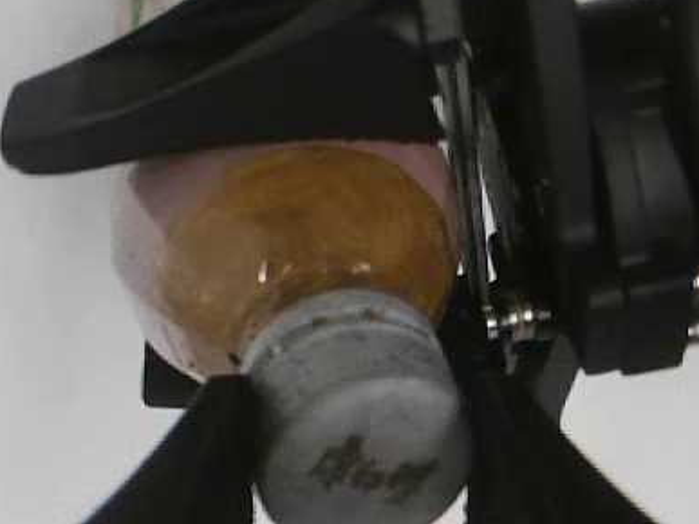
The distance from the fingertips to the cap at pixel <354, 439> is 1.7 centimeters.
